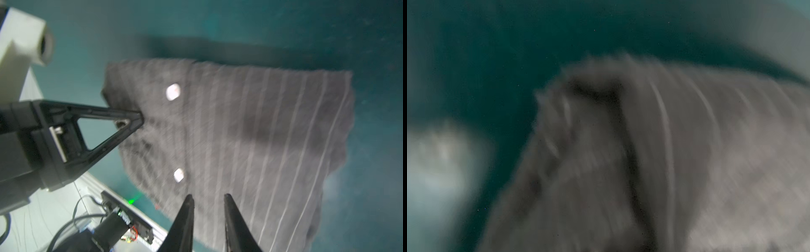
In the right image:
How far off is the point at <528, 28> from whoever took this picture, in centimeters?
7.2
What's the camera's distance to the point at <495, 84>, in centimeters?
7.7
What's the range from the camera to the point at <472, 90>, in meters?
0.076
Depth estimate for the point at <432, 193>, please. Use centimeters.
8.8
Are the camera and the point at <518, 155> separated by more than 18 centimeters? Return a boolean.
false
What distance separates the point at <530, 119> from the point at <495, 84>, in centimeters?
1.4
